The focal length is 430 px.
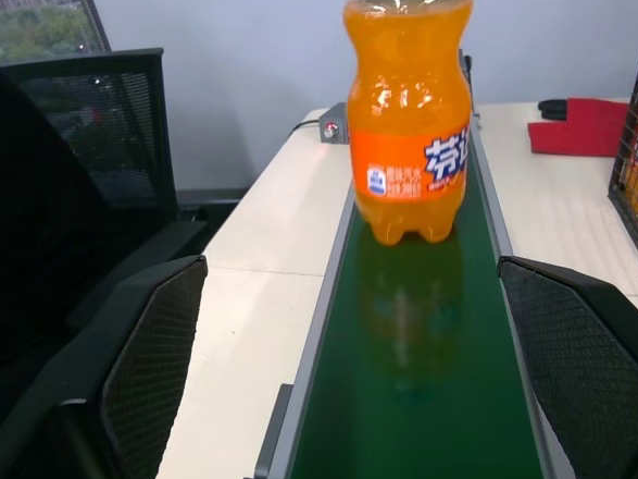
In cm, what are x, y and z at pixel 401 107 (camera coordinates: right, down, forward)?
(4.3, -7.0, 22.6)

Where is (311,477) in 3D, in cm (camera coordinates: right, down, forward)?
(-0.3, 9.0, 16.3)

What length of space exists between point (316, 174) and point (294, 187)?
0.121ft

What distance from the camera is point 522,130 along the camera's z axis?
525 millimetres

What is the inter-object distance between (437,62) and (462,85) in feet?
0.074

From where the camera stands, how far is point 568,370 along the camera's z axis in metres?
0.075

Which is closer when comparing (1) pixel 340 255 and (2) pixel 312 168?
(1) pixel 340 255

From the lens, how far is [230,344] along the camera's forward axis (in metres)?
0.303

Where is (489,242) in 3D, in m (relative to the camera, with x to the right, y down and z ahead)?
(0.113, 0.002, 0.286)

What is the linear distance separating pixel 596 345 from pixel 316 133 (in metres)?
0.611

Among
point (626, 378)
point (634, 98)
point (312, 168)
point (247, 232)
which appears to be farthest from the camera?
point (312, 168)

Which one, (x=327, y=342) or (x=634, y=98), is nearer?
(x=327, y=342)

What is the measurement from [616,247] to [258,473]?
306mm

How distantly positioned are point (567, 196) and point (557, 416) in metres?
0.370

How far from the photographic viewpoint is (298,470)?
165mm

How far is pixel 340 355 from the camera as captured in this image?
219 millimetres

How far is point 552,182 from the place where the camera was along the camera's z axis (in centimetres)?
41.6

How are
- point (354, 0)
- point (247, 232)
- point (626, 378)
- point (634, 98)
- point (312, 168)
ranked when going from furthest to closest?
1. point (312, 168)
2. point (247, 232)
3. point (634, 98)
4. point (354, 0)
5. point (626, 378)

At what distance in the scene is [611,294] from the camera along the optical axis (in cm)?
7.3

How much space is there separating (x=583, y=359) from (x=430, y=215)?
0.617ft

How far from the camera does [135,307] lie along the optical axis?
0.227 ft

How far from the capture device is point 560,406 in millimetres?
78

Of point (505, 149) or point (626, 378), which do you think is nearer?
point (626, 378)
